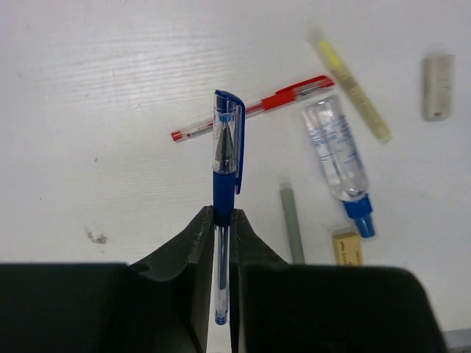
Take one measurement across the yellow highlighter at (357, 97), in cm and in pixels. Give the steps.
Physical span ≈ 12.1 cm
Edges: (311, 31), (388, 140)
Span in the image = √((388 - 311)² + (140 - 31)²) = 133 px
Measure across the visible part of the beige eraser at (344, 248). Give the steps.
Physical span ≈ 2.4 cm
Edges: (334, 250), (361, 247)
Span in the image = √((361 - 334)² + (250 - 247)²) = 27 px
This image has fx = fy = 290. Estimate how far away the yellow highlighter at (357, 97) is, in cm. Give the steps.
Distance from the camera = focal length × physical span / span in the image = 290 × 12.1 / 133 = 26.4 cm
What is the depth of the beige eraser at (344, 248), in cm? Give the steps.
Distance from the camera = focal length × physical span / span in the image = 290 × 2.4 / 27 = 25.8 cm
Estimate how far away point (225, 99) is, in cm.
11.4
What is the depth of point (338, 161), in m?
0.25
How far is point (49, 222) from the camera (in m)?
0.26
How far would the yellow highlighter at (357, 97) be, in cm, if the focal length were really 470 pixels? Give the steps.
Distance from the camera = focal length × physical span / span in the image = 470 × 12.1 / 133 = 42.8 cm
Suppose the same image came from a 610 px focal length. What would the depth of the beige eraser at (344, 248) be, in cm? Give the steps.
Distance from the camera = focal length × physical span / span in the image = 610 × 2.4 / 27 = 54.2 cm
